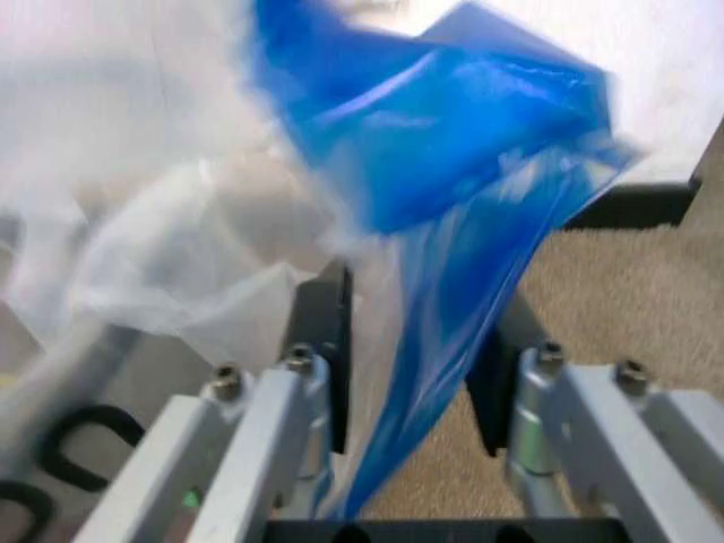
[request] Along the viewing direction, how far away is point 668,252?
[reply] Approximately 17.6 inches.
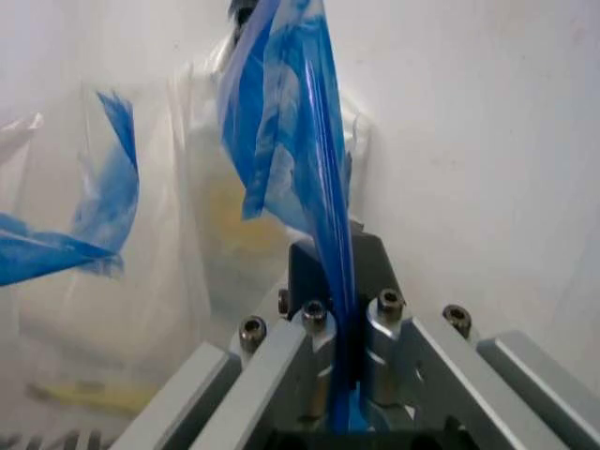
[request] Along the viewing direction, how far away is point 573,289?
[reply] Approximately 13.5 inches.
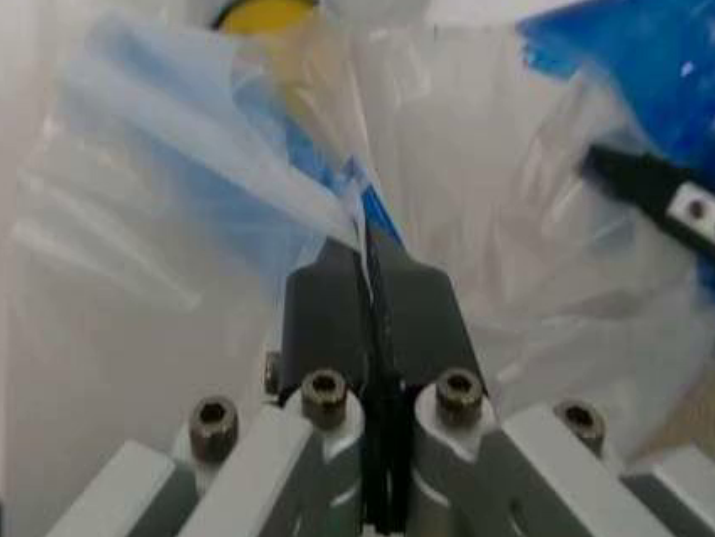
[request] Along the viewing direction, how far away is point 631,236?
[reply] Approximately 9.0 inches.
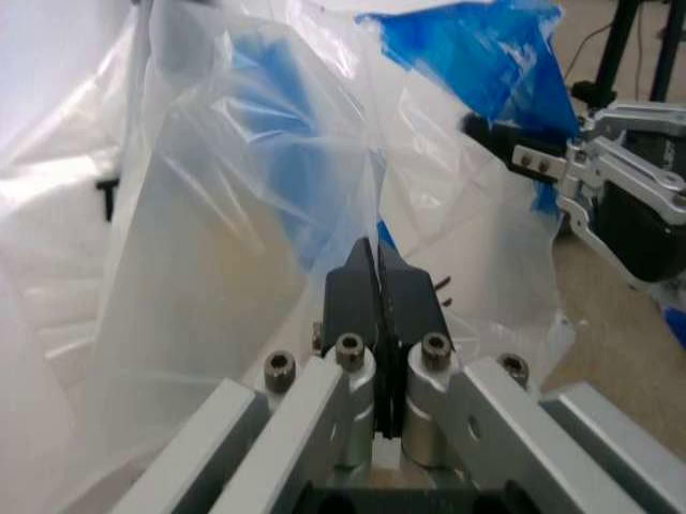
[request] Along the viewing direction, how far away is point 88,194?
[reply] Approximately 9.9 inches.
